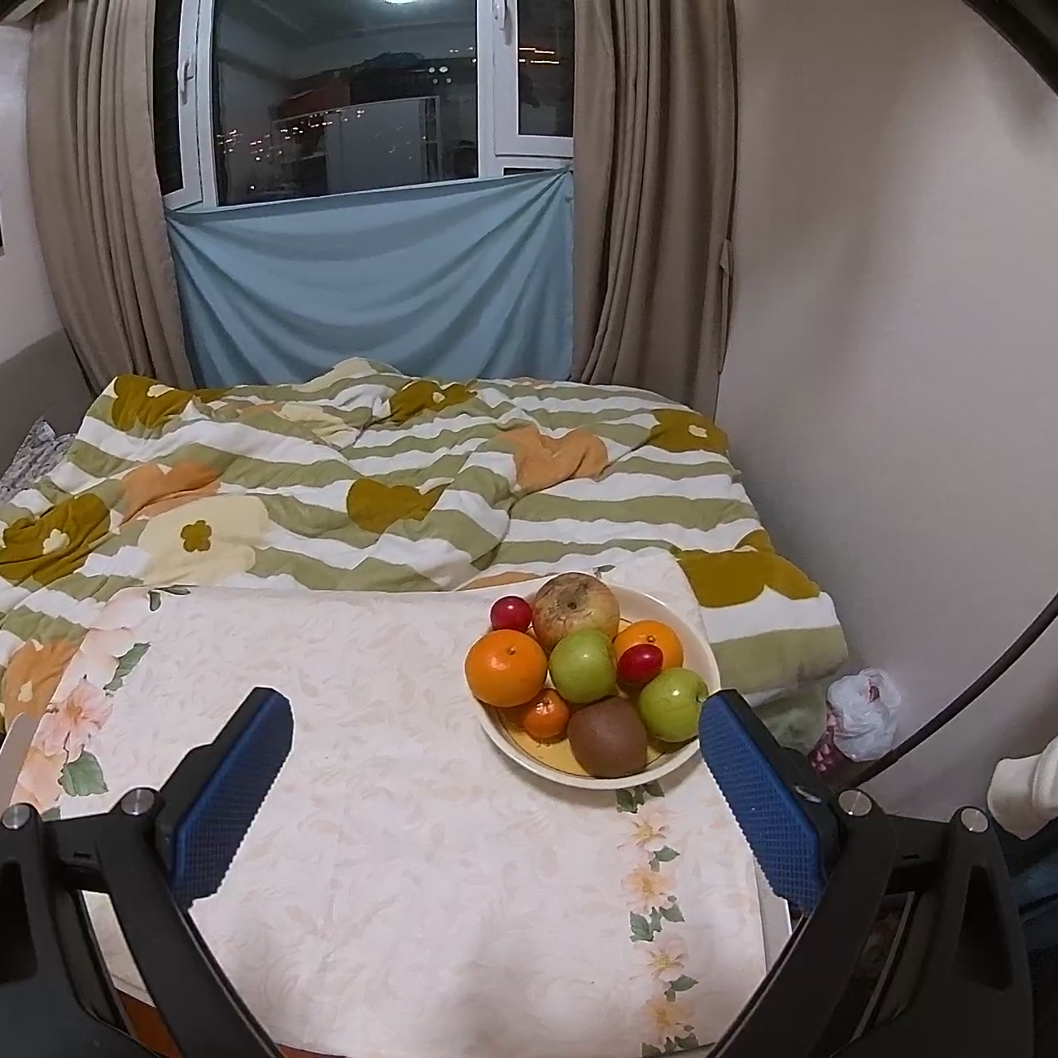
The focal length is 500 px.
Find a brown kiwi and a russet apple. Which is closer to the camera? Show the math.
Brown kiwi: at (607, 737), depth ≈ 32.1 cm
Russet apple: at (574, 607), depth ≈ 39.3 cm
Comparison: 32.1 < 39.3
Answer: brown kiwi
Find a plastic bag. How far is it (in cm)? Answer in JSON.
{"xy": [863, 713], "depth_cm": 61.7}
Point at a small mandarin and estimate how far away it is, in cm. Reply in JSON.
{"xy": [544, 714], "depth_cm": 34.6}
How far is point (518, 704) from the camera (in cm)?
34.1
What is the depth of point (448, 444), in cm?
105.6
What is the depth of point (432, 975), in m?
0.229
